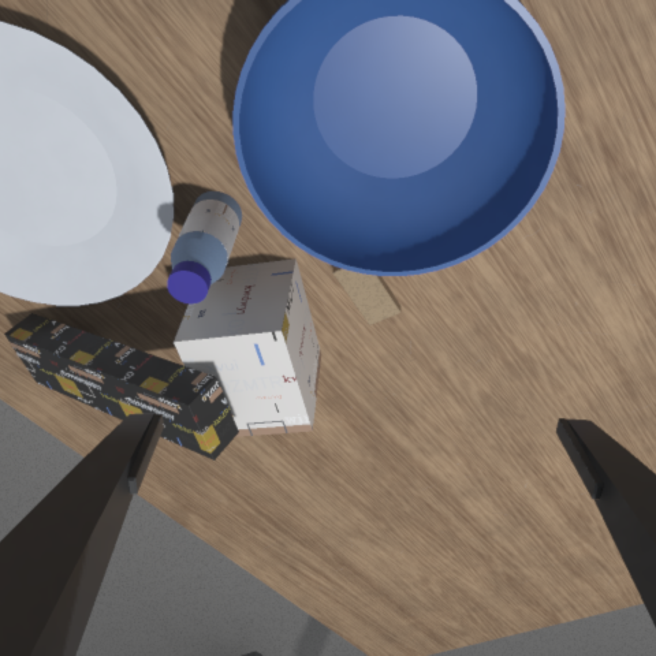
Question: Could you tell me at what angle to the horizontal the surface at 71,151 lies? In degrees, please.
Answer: 0°.

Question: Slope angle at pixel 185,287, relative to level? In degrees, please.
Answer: 0°.

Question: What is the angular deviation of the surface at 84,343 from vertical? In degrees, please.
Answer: 0°.

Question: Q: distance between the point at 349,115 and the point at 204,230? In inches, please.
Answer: 6 in.

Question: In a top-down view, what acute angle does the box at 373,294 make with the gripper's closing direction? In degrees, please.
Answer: 58°.

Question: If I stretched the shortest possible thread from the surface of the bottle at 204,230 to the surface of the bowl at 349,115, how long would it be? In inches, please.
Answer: 2 in.

